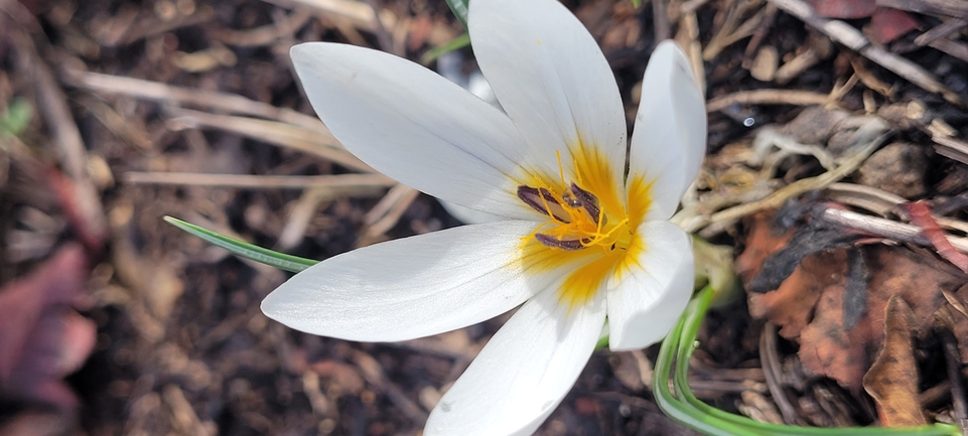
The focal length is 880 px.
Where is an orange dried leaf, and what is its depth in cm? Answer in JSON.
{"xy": [896, 371], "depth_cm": 9.4}
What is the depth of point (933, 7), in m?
0.097
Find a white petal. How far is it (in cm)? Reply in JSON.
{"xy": [410, 284], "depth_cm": 10.1}
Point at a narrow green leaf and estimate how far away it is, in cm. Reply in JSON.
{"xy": [245, 249], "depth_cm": 10.2}
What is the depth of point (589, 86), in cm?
9.3
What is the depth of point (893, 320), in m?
0.095
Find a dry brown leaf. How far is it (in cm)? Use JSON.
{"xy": [826, 298], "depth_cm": 10.1}
